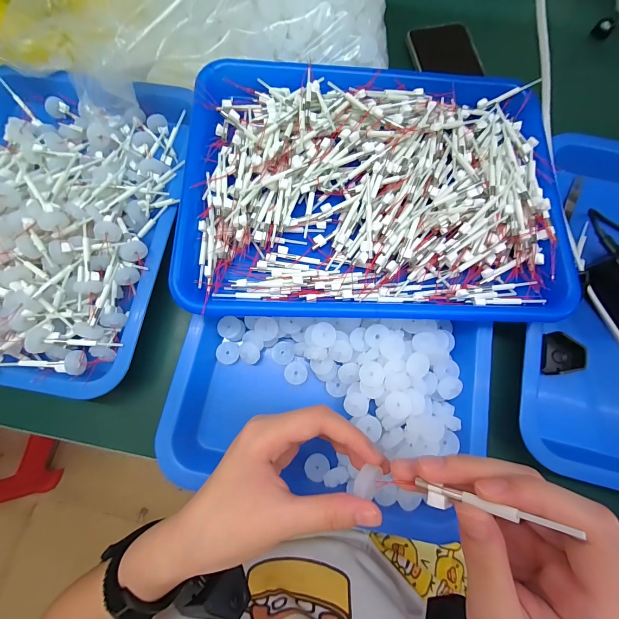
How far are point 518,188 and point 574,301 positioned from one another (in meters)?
0.105

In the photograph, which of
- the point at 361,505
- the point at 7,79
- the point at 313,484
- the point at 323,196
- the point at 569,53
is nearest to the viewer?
the point at 361,505

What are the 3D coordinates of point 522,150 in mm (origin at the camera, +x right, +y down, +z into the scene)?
(194, -144, 276)

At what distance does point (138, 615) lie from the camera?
20.2 cm

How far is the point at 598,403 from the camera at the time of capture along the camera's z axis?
0.284 metres

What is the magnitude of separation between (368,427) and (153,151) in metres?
0.354

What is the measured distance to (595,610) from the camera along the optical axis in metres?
0.115

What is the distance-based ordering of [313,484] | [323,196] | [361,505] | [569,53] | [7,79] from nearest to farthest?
[361,505] → [313,484] → [323,196] → [7,79] → [569,53]

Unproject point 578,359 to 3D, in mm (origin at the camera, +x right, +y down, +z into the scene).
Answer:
(244, 45, 277)

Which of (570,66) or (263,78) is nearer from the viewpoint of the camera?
(263,78)

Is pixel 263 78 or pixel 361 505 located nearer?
pixel 361 505

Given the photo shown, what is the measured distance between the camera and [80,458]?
3.301 feet

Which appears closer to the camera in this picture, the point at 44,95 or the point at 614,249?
the point at 614,249

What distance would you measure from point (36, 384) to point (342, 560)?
37.2cm

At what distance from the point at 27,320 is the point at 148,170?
179mm

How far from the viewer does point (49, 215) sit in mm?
256

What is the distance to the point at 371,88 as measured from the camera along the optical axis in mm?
294

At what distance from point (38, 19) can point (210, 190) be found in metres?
0.268

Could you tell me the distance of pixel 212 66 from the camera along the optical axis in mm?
282

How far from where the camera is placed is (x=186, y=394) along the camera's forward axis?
26.1 centimetres

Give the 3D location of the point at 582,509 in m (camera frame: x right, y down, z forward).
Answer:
(0.106, 0.077, 0.118)

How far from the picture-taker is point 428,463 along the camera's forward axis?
5.87 inches

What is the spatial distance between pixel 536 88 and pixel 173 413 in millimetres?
446
